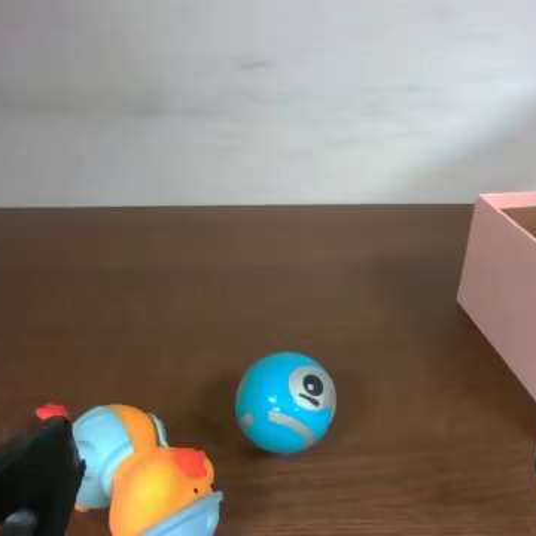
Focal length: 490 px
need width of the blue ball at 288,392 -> It measures about 5.5 centimeters.
